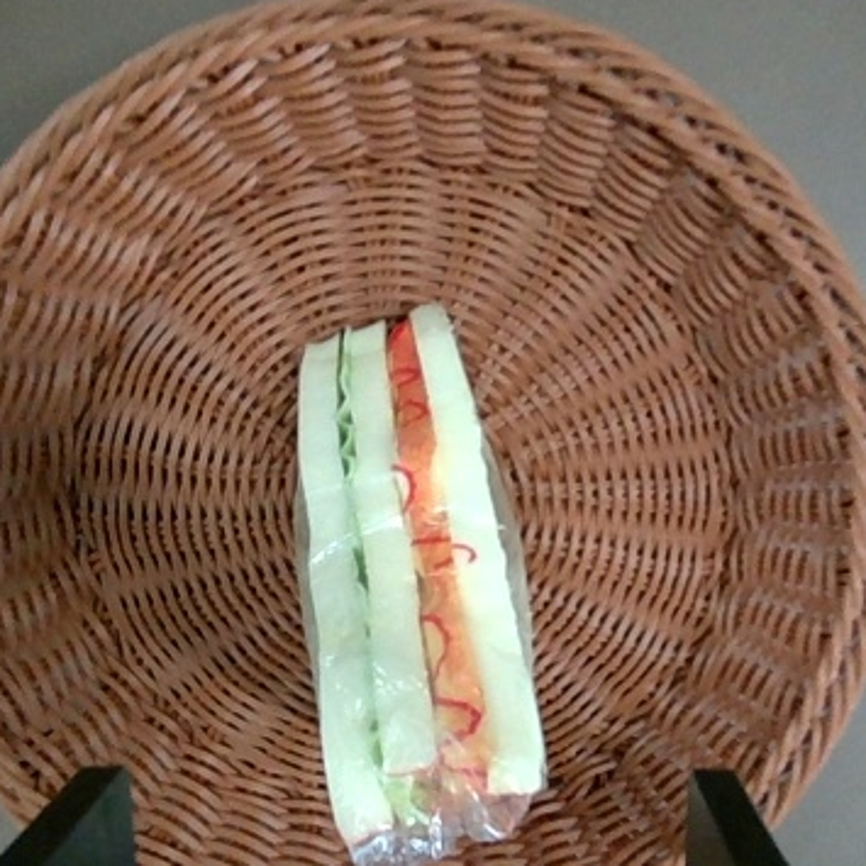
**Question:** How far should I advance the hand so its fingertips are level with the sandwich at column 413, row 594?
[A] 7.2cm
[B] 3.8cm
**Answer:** A

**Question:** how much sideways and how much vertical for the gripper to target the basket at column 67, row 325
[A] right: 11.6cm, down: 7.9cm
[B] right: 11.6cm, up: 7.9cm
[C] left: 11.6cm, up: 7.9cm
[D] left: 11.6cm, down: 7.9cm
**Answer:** C

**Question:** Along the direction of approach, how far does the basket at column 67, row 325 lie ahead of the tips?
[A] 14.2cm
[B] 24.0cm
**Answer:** A

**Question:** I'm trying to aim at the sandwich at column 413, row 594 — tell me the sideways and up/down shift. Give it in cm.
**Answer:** Left: 0.6cm, up: 1.4cm.

